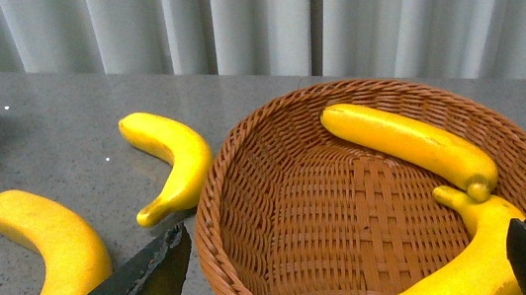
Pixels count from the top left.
The long yellow banana at (31, 219) lies ahead of the gripper tips, along the gripper axis, by 144 mm.
The gripper's remaining advance to be level with the wicker basket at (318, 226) is 161 mm.
Measured left/right from the fingertips, the long yellow banana at (31, 219) sits 210 mm to the left.
